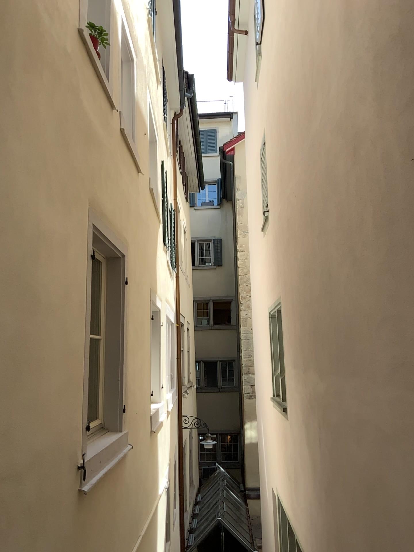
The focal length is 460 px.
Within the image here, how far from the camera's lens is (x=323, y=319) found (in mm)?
3371

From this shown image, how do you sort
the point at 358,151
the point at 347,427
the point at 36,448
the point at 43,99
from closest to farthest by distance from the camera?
the point at 36,448, the point at 43,99, the point at 358,151, the point at 347,427

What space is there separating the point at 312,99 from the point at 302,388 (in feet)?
8.36

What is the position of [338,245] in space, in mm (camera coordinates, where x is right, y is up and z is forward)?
(821, 180, 2895)

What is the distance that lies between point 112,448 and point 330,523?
167 cm

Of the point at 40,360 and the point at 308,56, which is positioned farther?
the point at 308,56

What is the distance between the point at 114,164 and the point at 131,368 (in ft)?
6.29

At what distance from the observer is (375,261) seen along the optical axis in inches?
87.8

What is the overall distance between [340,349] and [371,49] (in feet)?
5.62

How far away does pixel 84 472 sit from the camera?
294 cm

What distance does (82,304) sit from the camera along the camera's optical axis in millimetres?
2941

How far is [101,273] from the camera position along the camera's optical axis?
403 cm

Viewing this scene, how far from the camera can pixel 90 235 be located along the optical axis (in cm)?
331

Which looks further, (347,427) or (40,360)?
(347,427)

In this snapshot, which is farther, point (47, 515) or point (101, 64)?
point (101, 64)

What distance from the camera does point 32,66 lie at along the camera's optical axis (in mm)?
2139

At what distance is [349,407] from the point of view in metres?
2.78

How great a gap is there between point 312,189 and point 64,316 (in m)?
2.11

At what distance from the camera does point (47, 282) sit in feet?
7.60

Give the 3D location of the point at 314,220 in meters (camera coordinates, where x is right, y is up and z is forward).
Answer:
(0.82, 0.42, 3.54)

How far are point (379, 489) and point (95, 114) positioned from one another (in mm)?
2888

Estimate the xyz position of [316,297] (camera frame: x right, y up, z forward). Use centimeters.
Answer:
(84, -18, 356)

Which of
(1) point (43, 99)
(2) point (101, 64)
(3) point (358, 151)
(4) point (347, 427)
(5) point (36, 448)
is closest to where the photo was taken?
(5) point (36, 448)
